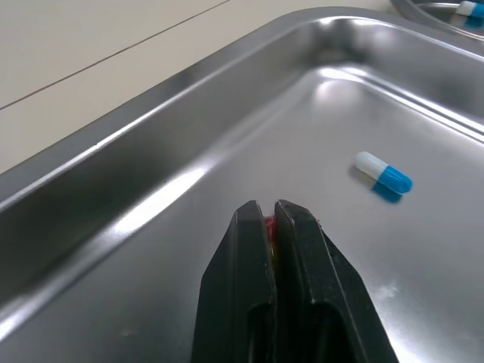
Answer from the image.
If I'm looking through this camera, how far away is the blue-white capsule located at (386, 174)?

roughly 11 cm

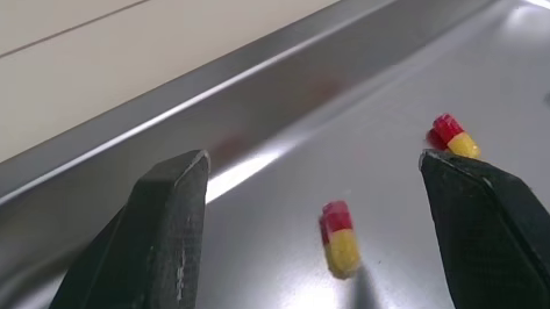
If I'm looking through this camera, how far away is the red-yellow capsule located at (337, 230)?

roughly 13 cm

